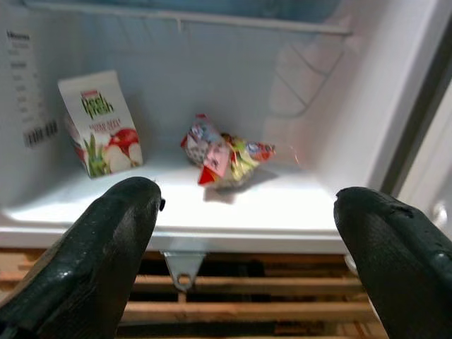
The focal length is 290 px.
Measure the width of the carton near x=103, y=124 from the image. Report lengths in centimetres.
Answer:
Approx. 7.2 cm.
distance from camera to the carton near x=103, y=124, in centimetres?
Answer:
Approx. 33.6 cm.
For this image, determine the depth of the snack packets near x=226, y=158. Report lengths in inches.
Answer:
Approx. 12.8 in.
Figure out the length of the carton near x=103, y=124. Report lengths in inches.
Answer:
Approx. 4.6 in.
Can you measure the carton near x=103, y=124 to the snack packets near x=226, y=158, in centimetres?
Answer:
Approx. 15.1 cm.
